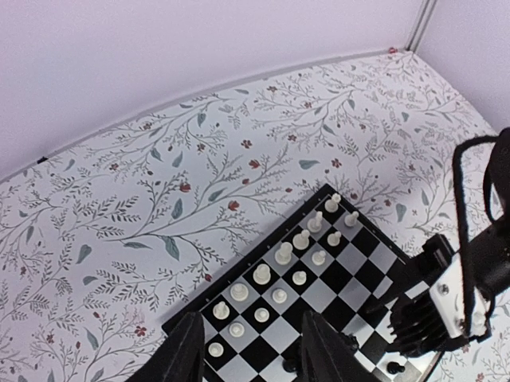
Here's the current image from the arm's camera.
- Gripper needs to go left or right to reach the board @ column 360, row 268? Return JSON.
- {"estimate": "right"}
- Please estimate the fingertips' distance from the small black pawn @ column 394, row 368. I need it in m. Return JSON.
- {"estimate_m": 0.266}
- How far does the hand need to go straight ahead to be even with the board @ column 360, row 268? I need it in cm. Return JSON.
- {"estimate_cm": 17.2}
